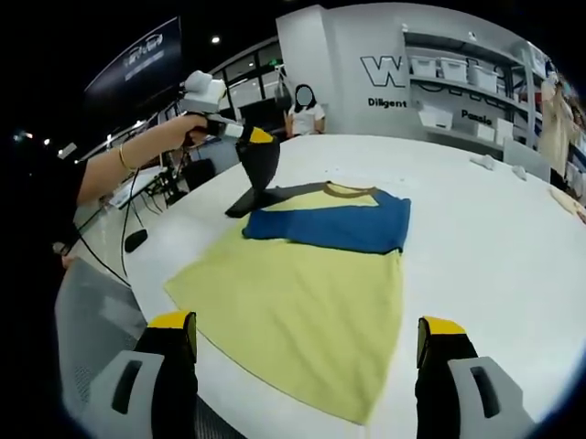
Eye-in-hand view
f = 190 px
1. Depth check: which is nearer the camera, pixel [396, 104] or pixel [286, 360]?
Pixel [286, 360] is nearer.
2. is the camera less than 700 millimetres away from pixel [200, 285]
Yes.
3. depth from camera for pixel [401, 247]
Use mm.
I'd estimate 264 millimetres.
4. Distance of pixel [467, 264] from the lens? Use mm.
It's 218 millimetres away.
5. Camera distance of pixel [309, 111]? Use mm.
Around 1942 millimetres.
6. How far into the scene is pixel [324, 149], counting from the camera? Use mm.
I'd estimate 782 millimetres.
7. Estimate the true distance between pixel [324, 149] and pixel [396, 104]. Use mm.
approx 2011 millimetres
